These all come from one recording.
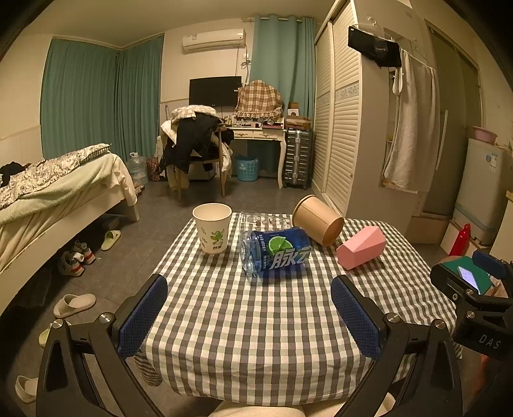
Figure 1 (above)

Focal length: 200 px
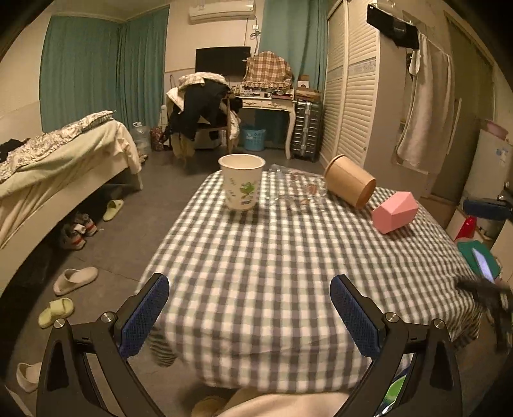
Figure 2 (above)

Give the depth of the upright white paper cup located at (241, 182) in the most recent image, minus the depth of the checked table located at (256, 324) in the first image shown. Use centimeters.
5.7 cm.
